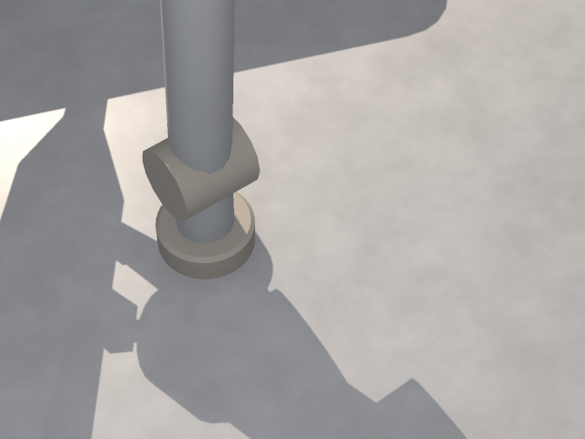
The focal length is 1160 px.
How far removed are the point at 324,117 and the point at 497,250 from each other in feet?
0.802

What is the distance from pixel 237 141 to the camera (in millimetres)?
1040

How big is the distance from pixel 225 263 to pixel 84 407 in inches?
7.44

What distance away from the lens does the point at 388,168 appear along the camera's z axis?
1.217 metres

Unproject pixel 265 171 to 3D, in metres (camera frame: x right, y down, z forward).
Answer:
(-0.028, -0.050, 1.212)

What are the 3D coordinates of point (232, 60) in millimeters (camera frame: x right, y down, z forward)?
(-48, -129, 942)

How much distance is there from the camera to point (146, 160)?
3.461 feet

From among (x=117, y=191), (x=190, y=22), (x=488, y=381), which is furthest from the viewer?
(x=117, y=191)

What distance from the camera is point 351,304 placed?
1114 millimetres

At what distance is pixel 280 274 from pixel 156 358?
0.149 metres

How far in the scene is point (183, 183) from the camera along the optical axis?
1017 mm

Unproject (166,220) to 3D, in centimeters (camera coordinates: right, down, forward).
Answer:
(-12.2, 0.1, 112.7)

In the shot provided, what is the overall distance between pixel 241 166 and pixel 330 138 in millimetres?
220

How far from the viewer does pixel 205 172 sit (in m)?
1.025

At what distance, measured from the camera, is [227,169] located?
1.036 meters

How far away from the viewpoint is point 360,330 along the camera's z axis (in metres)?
1.096

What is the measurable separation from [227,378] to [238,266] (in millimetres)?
121

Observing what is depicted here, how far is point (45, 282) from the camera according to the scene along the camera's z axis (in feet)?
3.687

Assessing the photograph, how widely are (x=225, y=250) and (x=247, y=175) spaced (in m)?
0.091

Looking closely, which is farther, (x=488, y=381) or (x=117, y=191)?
(x=117, y=191)

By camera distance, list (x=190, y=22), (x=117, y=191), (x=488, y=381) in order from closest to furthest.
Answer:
(x=190, y=22), (x=488, y=381), (x=117, y=191)

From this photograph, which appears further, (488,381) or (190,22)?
(488,381)
